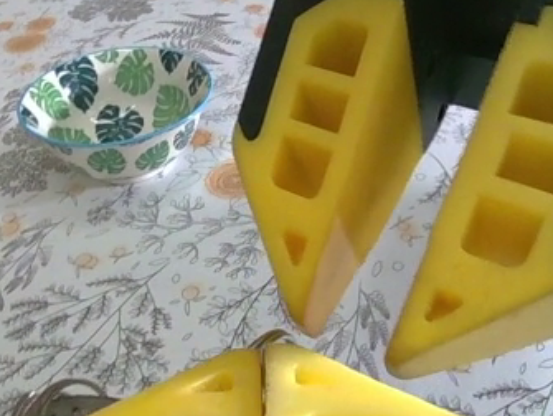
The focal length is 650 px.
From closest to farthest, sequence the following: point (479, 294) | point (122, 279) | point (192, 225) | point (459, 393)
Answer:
point (479, 294) → point (459, 393) → point (122, 279) → point (192, 225)

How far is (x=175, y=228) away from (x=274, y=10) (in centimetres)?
26.8

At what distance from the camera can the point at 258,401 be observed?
77mm

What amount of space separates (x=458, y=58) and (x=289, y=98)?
5.6 cm

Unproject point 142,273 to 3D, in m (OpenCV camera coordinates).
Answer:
(-0.074, 0.035, 0.356)

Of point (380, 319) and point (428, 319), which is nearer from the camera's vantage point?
point (428, 319)

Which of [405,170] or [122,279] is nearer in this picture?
[405,170]

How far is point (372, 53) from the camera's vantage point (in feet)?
0.384

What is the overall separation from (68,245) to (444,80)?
0.277 m

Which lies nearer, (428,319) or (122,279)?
(428,319)

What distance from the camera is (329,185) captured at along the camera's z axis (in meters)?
0.116

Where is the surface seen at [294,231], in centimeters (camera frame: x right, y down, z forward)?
(0.3, 0.4, 11.8)

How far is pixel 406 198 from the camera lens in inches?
15.39

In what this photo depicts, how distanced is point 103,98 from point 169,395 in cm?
39.8

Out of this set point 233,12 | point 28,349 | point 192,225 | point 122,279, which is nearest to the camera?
point 28,349

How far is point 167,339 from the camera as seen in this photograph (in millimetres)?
321

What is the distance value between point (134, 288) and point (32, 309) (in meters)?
0.054

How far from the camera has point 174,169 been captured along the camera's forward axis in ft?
1.396

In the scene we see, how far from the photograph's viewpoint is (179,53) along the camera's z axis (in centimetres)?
43.5

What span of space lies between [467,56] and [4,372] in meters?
0.263

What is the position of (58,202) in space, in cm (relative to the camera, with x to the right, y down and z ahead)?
(-13.9, -0.4, 40.6)

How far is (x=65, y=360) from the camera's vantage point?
31.5 cm

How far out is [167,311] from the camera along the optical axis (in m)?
0.335
